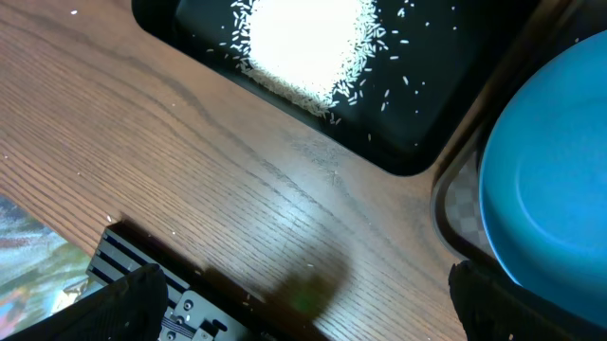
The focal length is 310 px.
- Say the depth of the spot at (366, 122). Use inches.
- 10.2 inches.
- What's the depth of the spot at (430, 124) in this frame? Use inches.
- 9.9 inches.
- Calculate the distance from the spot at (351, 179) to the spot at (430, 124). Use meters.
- 0.079 meters.
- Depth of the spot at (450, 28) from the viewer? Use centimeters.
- 24.0 centimeters.
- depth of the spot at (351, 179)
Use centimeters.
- 27.1 centimeters.
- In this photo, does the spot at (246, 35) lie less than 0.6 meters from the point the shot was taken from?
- Yes.
